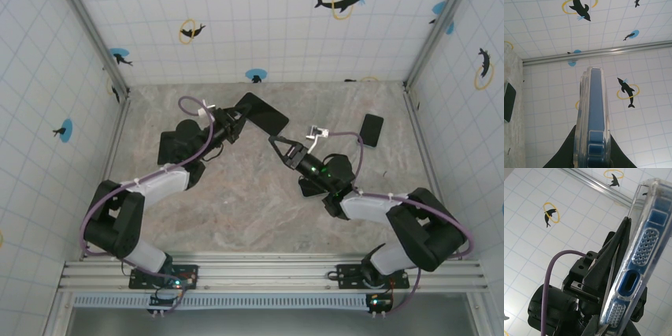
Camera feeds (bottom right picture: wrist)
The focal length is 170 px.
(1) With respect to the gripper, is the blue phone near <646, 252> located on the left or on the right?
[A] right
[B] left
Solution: [A]
